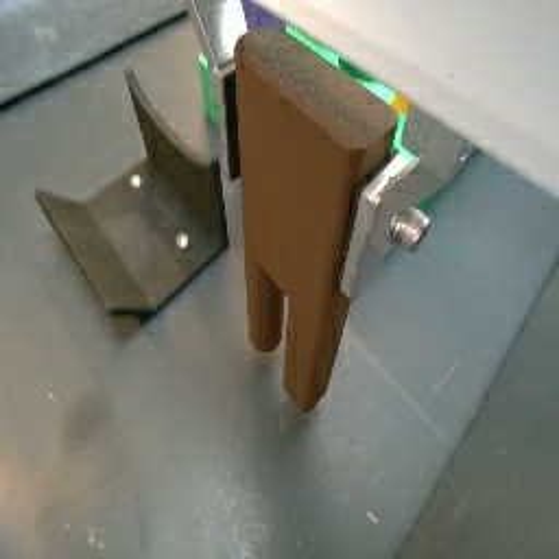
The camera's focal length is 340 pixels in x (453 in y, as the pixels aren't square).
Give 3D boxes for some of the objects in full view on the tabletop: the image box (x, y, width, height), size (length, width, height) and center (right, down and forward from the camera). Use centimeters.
1. black metal bracket: [37, 72, 192, 242]; [11.8, 10.5, 5.9]; [-12.2, -4.2, 28.0] cm

